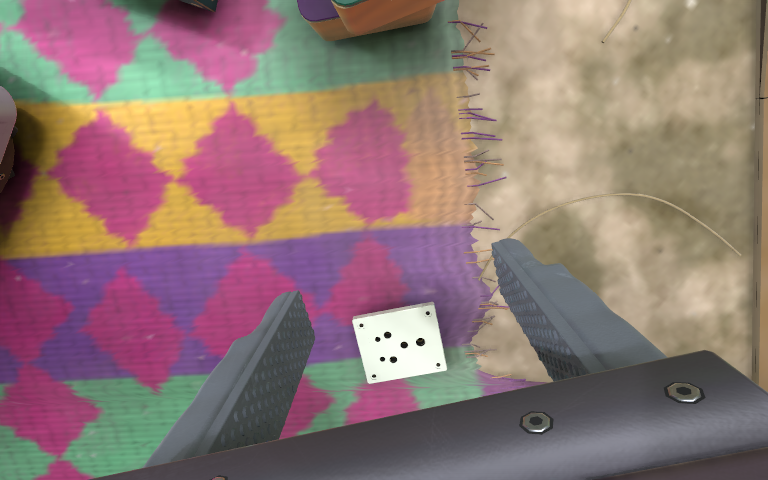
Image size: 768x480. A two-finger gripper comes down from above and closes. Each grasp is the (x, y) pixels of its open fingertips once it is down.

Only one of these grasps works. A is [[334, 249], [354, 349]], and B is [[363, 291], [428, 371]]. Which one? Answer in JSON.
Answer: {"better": "B", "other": "finger_hits_object"}

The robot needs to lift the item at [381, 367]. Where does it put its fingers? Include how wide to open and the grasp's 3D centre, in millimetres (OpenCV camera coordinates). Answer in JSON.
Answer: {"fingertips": [[348, 341], [452, 322]], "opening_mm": 84, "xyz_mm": [13, 73, 346]}

